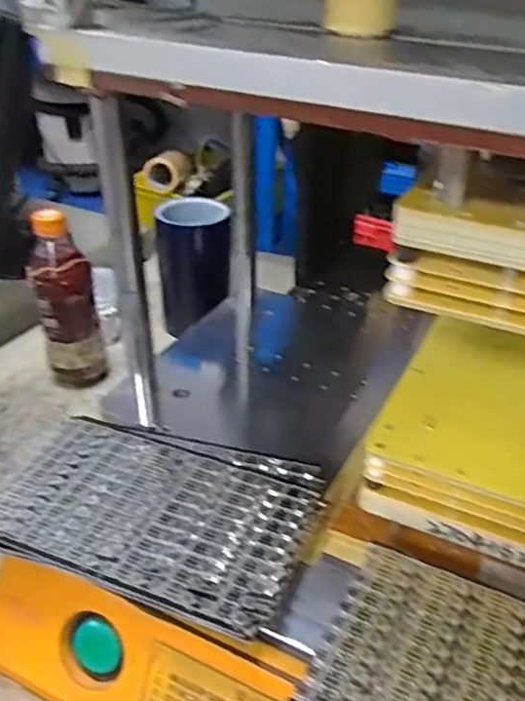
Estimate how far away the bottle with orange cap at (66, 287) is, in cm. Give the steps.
Endpoints: (46, 208), (81, 387)
Physical size ≈ 18.7 cm
Size in the image = sqrt((81 - 46)^2 + (387 - 208)^2) = 182 px
Focal length ≈ 650 px
Depth = focal length * physical size / size in the image = 650 * 18.7 / 182 = 66.8 cm
